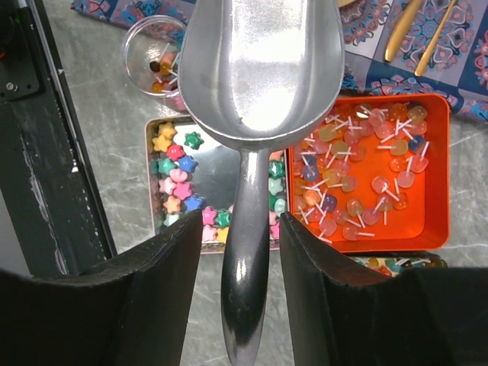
Prompt: Is the separation between the orange tray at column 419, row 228 and the tool tip below 25 inches? Reply YES or NO.
Response: YES

Prompt: how much left or right till im lined up with the silver scoop
(Unit: inches)
Response: Roughly 0.5 inches right.

Prompt: how far away is the silver scoop from the camera in this shot
(Unit: inches)
Response: Estimated at 6.8 inches.

